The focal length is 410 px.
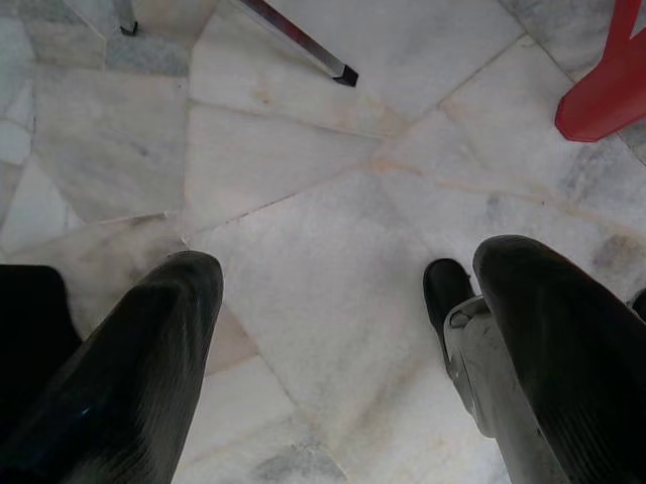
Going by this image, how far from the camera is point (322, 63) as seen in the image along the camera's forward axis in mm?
584

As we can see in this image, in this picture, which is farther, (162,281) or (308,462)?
(308,462)

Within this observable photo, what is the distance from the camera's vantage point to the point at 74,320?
738 mm

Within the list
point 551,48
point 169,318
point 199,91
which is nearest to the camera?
point 169,318

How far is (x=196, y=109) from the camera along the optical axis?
697 mm

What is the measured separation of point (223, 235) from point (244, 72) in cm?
27.3

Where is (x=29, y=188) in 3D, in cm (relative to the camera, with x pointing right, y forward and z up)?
(-54.6, 75.7, 10.3)

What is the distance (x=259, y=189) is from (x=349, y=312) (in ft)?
0.808

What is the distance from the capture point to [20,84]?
76.4 cm

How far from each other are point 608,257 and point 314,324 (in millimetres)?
448

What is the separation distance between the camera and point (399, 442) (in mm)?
633

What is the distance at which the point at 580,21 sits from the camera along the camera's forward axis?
608mm

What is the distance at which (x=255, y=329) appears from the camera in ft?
2.207

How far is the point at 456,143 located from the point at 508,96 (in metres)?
0.103

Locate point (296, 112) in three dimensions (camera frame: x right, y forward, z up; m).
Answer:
(-0.049, 0.668, 0.213)

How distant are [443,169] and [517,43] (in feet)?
0.716

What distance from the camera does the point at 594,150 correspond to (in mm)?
605

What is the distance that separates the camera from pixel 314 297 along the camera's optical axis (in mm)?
660

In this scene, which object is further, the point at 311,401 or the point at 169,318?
the point at 311,401

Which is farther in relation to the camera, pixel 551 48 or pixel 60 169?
pixel 60 169

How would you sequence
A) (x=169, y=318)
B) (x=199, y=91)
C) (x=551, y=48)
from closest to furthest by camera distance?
(x=169, y=318) → (x=551, y=48) → (x=199, y=91)

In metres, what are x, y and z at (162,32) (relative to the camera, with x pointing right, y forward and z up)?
(-0.284, 0.710, 0.366)

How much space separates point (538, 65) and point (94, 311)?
0.833 m
